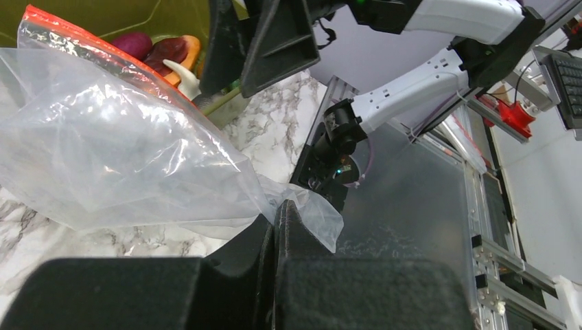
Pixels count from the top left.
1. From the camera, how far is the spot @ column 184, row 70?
The distance from the camera to the spot @ column 184, row 70 is 0.536 meters.
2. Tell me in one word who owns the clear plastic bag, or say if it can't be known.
Unknown
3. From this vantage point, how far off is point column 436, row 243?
From the viewpoint of this photo, point column 436, row 243 is 0.706 meters away.
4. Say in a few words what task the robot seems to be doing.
Handling a clear zip bag
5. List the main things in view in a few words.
Plastic bag, green container with colorful items, robot arms, grippers, marbled surface, metal frame
